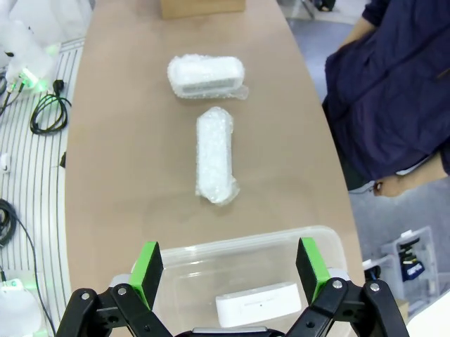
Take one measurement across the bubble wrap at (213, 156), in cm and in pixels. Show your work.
Physical size: about 5.9 cm
Endpoints: (197, 156), (231, 156)
Size in the image = 231 - 197 = 34 px
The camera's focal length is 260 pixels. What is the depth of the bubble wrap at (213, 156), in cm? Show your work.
Distance = focal length * physical size / size in the image = 260 * 5.9 / 34 = 45.1 cm
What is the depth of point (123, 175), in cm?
49.2
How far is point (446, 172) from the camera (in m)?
0.479
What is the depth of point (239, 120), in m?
0.540
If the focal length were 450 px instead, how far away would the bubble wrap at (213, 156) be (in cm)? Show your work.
Distance = focal length * physical size / size in the image = 450 * 5.9 / 34 = 78.1 cm
